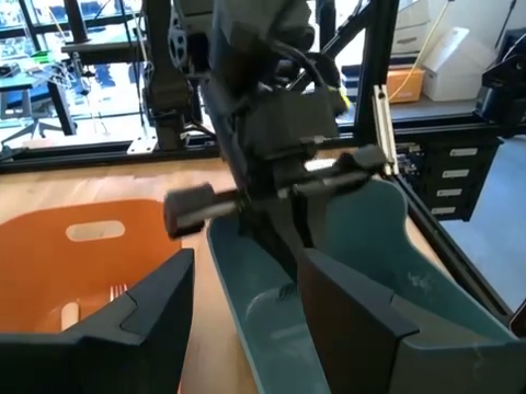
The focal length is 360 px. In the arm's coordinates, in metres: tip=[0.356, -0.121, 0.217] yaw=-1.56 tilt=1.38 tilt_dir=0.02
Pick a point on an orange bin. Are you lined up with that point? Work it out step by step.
Orange bin: at (67, 253)
Spot straight below the gripper: below the picture
Gap right in the picture ~ -0.175 m
Gap up in the picture ~ 0.208 m
Picture right, in the arm's axes = (cos(yaw), sin(yaw)) = (cos(-1.56), sin(-1.56)) = (0.011, -1.000)
Picture up, in the arm's axes = (-sin(yaw), cos(yaw)) = (1.000, 0.011)
Move = gap right * picture right + gap up * picture up = -0.175 * (0.011, -1.000) + 0.208 * (1.000, 0.011) = (0.206, 0.177) m
New position = tip + move = (0.356, -0.121) + (0.206, 0.177) = (0.562, 0.056) m
Length of the move = sqrt(0.206**2 + 0.177**2) = 0.272 m
Lined up (within 0.02 m)? 0.272 >= 0.02, so no
